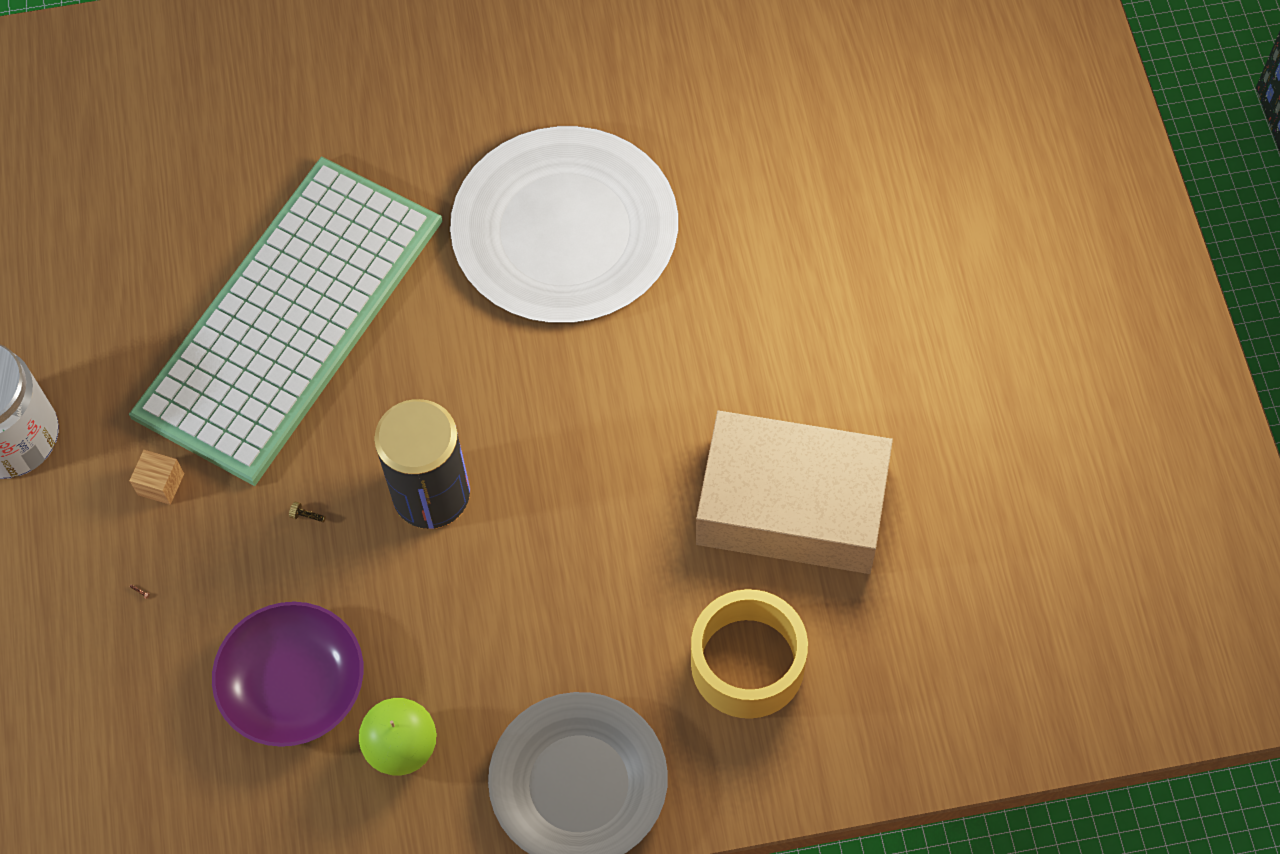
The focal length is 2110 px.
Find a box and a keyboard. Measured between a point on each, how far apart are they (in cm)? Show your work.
Box: pixel (793, 492), depth ~ 172.9 cm
Keyboard: pixel (286, 320), depth ~ 185.6 cm
Offset across the image ~ 46.1 cm
Depth offset = 185.6 - 172.9 = 12.7 cm
Total distance = sqrt(offset across the image**2 + depth offset**2) = sqrt(46.1**2 + 12.7**2) = 47.8 cm
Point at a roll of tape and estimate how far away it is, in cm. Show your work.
Position in the image: (759, 612)
Opposite edges: (749, 590), (749, 717)
Size in pixels = 717 - 590 = 127 px
True size ~ 10.1 cm
Depth = focal length * true size / size in pixels = 2110 * 10.1 / 127 = 167.8 cm
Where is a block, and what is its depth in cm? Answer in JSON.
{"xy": [157, 477], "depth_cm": 177.5}
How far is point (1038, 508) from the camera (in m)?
1.780
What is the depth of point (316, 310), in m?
1.856
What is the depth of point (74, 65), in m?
1.995
